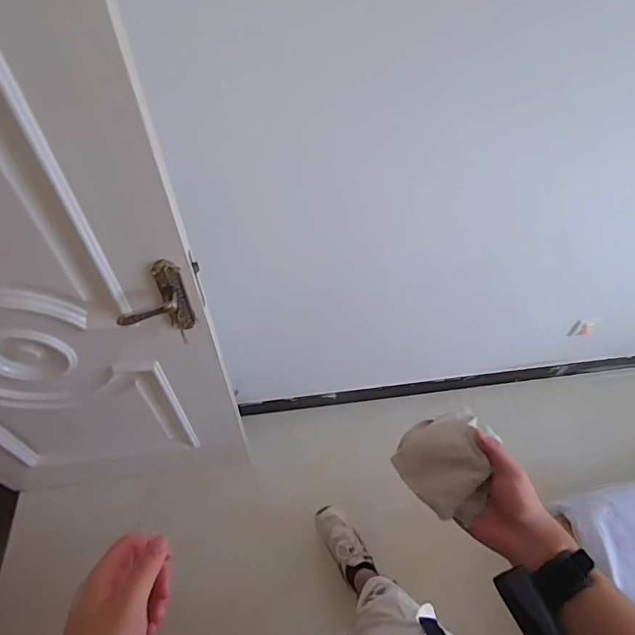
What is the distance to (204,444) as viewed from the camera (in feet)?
4.760

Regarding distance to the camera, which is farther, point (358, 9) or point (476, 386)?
point (476, 386)

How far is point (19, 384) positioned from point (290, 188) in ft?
3.339

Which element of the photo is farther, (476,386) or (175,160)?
(476,386)

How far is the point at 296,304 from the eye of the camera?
1772 millimetres

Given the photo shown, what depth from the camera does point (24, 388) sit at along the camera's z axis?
1.131 meters

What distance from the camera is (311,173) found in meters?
1.646

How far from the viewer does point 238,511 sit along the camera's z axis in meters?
1.514

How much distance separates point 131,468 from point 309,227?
1.015 m

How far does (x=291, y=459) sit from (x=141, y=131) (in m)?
1.388

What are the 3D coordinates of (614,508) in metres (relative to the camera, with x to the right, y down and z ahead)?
(0.726, 0.467, 1.112)

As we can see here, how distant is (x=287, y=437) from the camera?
178.7cm

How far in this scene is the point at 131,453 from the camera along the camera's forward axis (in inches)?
58.96

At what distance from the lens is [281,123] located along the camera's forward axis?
1551 mm

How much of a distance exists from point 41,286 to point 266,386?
0.970m

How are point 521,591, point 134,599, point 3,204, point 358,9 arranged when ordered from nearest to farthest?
point 134,599, point 521,591, point 3,204, point 358,9

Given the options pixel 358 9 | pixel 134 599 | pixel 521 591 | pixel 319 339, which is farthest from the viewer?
pixel 319 339

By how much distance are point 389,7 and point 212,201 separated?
0.822 metres

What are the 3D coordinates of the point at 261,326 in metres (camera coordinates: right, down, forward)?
(-0.206, 0.032, 1.722)

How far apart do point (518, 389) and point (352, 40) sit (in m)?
1.425

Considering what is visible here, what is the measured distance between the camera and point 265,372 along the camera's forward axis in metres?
1.736

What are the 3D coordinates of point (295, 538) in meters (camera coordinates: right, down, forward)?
(-0.075, 0.746, 1.571)

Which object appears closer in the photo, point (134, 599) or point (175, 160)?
point (134, 599)
